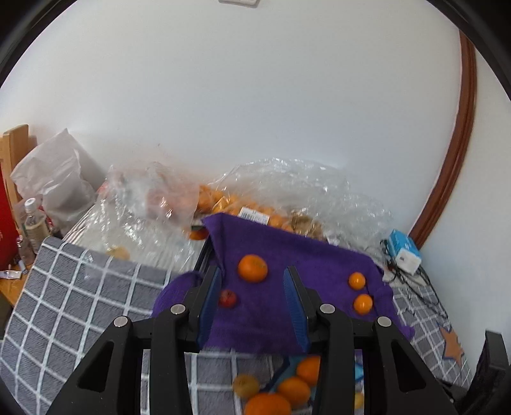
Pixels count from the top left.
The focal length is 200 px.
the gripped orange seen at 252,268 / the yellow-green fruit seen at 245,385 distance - 0.151 meters.
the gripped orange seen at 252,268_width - 0.042 meters.
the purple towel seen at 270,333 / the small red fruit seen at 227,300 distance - 0.065 meters.
